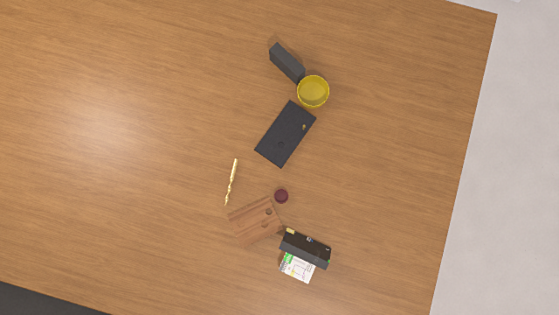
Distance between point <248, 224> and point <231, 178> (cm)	10.8
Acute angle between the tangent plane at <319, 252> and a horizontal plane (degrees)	66
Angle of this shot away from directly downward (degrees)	8
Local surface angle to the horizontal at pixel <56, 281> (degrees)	0
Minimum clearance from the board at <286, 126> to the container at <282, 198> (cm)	4.5
